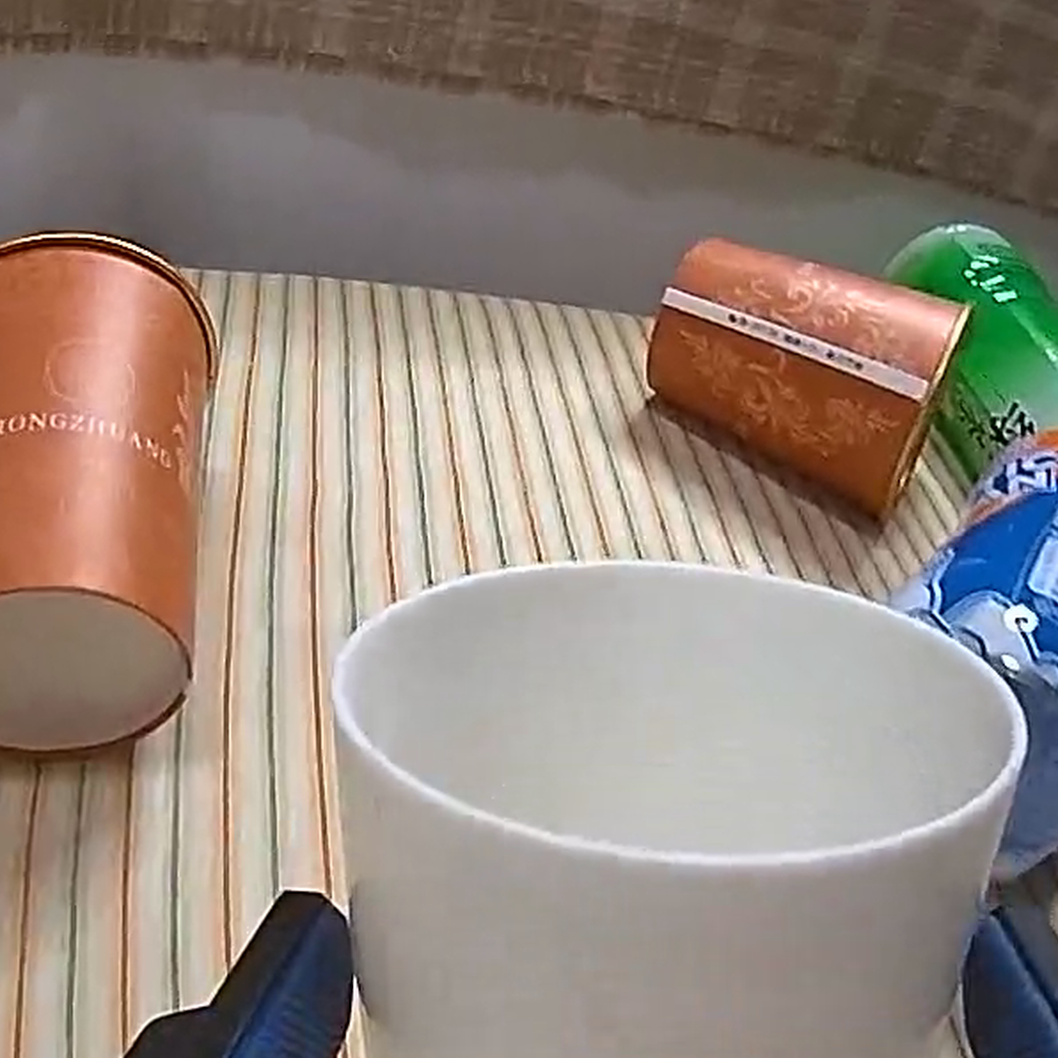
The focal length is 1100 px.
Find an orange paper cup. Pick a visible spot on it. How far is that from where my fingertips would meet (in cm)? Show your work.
Where the fingertips would meet: pixel (646, 921), depth ~ 13.1 cm
Orange paper cup: pixel (819, 366), depth ~ 29.6 cm
Ahead = object depth - fingertip depth = 29.6 - 13.1 = 16.5 cm
Right of the fingertips ~ 4.8 cm
Down from the fingertips ~ -11.0 cm
Distance = sqrt(ahead**2 + right**2 + down**2) = sqrt(16.5**2 + 4.8**2 + (-11.0)**2) = 20.4 cm
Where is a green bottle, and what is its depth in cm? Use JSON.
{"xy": [1025, 375], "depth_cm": 33.8}
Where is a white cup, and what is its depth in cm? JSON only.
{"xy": [691, 1023], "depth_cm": 8.9}
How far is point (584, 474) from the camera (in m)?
0.302
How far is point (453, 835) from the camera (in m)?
0.088
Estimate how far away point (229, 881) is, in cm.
18.3
